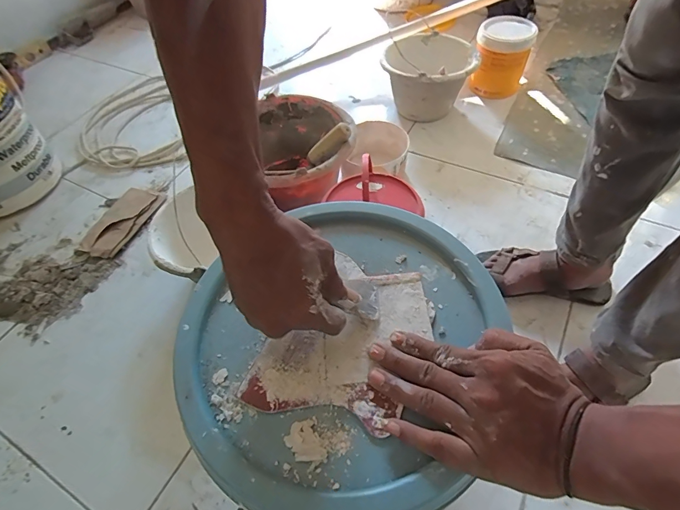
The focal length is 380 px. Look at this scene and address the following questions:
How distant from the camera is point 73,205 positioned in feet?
3.348

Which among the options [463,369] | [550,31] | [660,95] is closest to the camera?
[463,369]

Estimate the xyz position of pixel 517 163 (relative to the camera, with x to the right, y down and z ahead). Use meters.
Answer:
(0.465, -0.239, 1.007)

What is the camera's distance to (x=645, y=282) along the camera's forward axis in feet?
1.826

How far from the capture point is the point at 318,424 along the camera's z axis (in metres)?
0.313

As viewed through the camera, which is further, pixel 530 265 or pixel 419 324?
pixel 530 265

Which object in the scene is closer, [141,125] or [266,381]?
[266,381]

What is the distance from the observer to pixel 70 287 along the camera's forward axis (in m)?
0.866

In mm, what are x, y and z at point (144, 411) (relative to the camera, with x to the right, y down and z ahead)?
(-362, 289, 712)

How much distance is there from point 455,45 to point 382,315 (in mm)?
1051

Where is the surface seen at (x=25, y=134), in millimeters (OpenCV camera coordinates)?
(-804, -308, 985)

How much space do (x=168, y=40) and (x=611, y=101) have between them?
0.526m

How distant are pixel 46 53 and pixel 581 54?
6.774 ft

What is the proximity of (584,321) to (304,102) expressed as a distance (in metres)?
0.750

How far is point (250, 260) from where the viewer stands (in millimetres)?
286

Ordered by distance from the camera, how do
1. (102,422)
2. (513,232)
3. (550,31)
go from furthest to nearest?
(550,31), (513,232), (102,422)

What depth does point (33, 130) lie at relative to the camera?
101.8 cm

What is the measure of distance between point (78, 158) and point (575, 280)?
134.8cm

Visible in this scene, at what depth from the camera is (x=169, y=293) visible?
2.763 ft

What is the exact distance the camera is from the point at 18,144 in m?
0.965

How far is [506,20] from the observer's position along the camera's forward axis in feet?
3.626

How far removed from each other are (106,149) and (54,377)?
715 mm

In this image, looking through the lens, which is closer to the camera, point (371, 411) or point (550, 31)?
point (371, 411)
